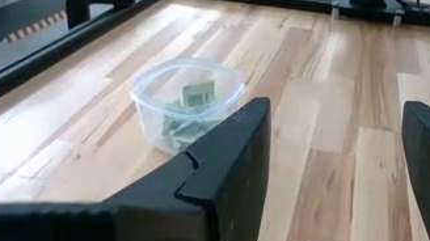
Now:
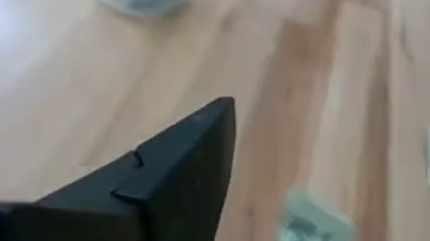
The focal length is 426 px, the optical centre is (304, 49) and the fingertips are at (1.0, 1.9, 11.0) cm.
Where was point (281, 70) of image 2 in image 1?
[310, 196]
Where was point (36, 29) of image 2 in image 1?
[104, 176]
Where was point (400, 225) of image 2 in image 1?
out of view
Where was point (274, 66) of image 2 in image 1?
[304, 193]
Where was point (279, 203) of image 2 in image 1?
out of view
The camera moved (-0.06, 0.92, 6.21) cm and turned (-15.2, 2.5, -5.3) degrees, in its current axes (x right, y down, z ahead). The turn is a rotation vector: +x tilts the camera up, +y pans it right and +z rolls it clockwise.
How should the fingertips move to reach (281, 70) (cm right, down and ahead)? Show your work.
Match in image 1: (310, 196)
Lens distortion: small
Corrected for the turn = (310, 196) rotated by (15.2, -2.5, 5.3) degrees = (284, 77)
Shift in y = 77 − 70 = 7 px, too small to triangulate
Estimated depth ≈ 29.2 cm
Right of the camera = (x − centre x) × depth / focal length = (281 − 304) × 29.2 / 426 = -1.6 cm
Down from the camera = (y − centre y) × depth / focal length = (70 − 49) × 29.2 / 426 = 1.4 cm
Offset = (right, down, depth) − fingertips = (-1.6, 1.4, 29.2) − (1.0, 1.9, 11.0) = (-2.6, -0.5, 18.2) cm
Between the fingers? no
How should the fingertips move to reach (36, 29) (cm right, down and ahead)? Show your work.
Match in image 1: (104, 176)
Lens distortion: small
Corrected for the turn = (104, 176) rotated by (15.2, -2.5, 5.3) degrees = (83, 42)
Shift in x = 83 − 36 = 47 px
Pixels from centre = 83 − 304 = -221 px
Depth = (focal length × move right − pixels from centre × move ahead) / shift = (426 × (-0.06) − (-221) × 6.21) / 47 = (-25.56 − (-1372.41)) / 47 = 1346.85 / 47 = 28.7 cm
Right of the camera ≈ -18.3 cm
Down from the camera ≈ -1.4 cm
Offset = (right, down, depth) − fingertips = (-18.3, -1.4, 28.7) − (1.0, 1.9, 11.0) = (-19.3, -3.3, 17.7) cm
Between the fingers? no
